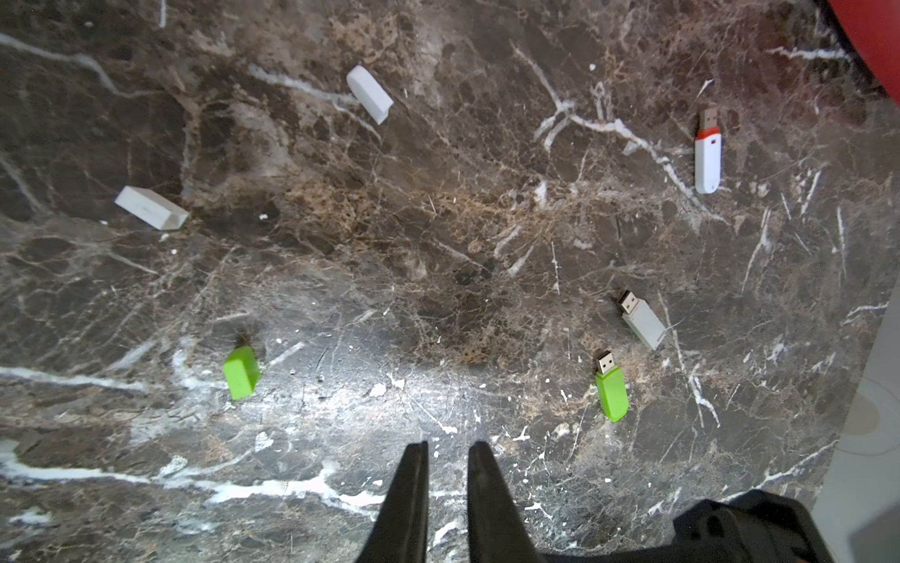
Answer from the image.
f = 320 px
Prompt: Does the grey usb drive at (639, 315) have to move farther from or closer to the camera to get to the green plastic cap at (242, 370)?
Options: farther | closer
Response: closer

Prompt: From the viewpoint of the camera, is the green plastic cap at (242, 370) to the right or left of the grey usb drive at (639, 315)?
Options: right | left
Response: left

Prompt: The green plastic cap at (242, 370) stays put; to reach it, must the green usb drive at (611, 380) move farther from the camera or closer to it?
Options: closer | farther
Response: closer

